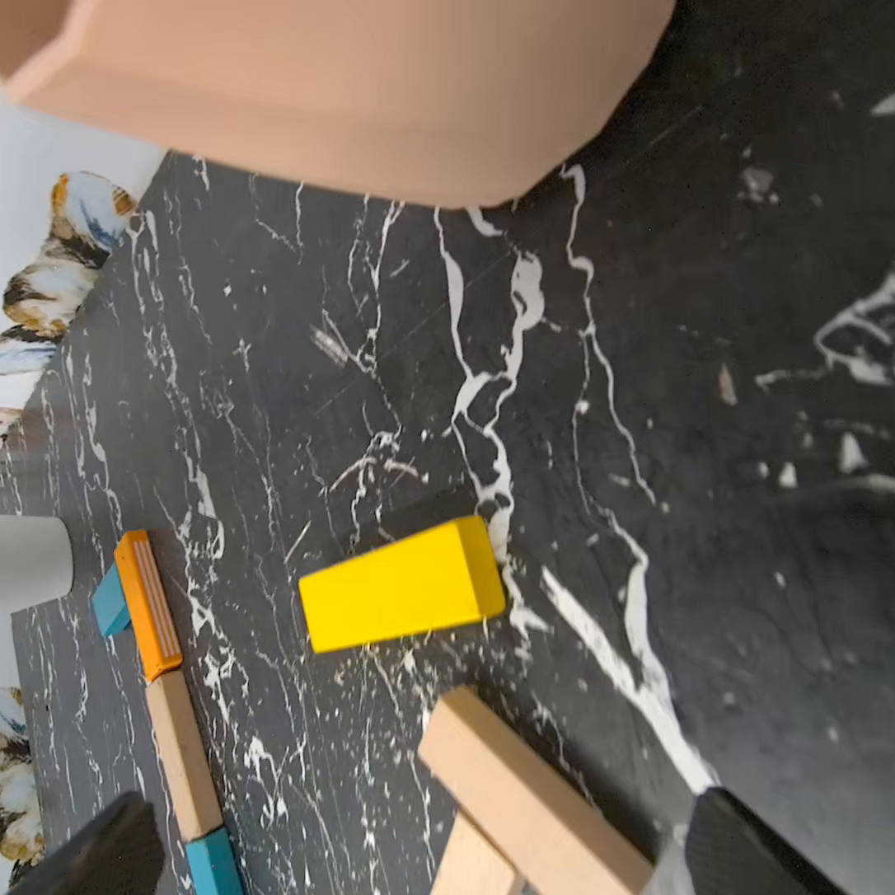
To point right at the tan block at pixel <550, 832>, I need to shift 4 cm right and 6 cm down.
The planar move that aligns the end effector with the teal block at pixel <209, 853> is 12 cm left and 22 cm down.
